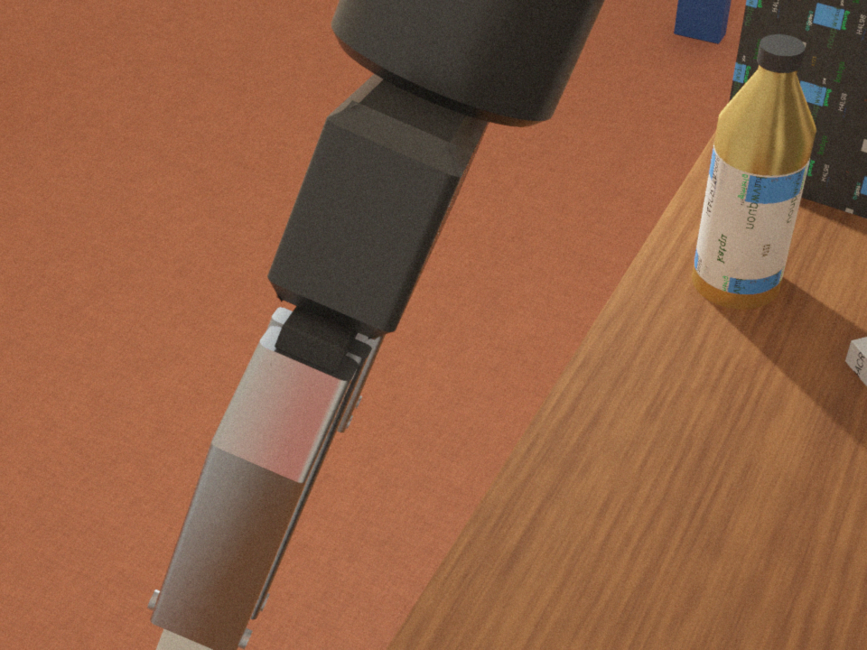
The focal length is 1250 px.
length of the bottle - 0.211 m
distance from camera to the bottle - 0.878 m
width of the bottle in scene - 0.067 m
